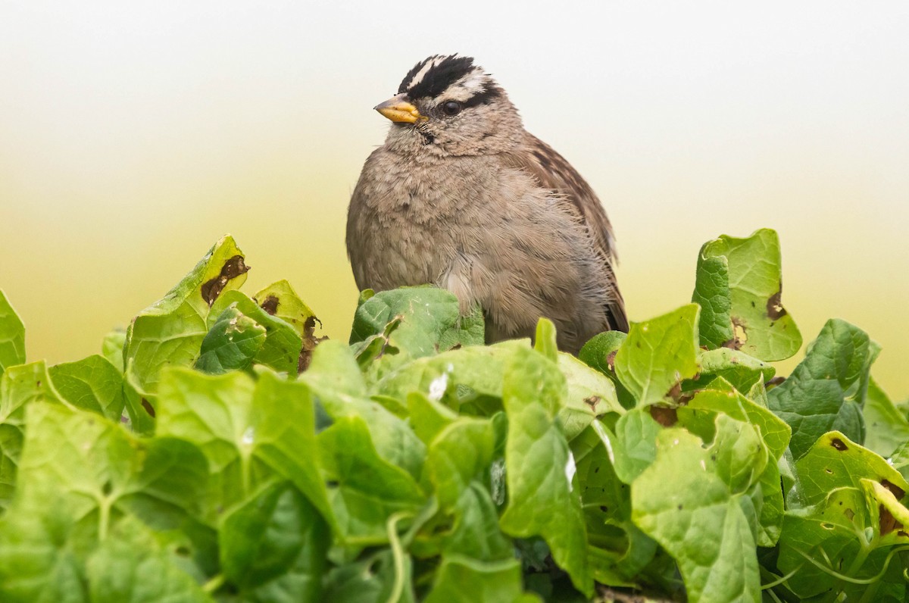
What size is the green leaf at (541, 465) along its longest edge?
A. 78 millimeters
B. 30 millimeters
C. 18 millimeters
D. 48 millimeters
D. 48 millimeters
